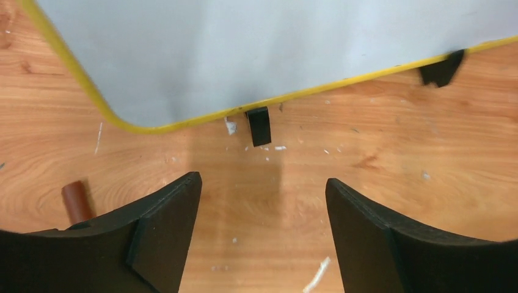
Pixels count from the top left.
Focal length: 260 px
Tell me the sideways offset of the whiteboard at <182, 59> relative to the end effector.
left: 3.9 centimetres
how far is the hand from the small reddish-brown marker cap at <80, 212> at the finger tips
12.9 centimetres
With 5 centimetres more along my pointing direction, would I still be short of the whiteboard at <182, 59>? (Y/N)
N
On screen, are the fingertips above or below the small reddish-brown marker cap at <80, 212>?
above
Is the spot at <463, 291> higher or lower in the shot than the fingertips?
lower
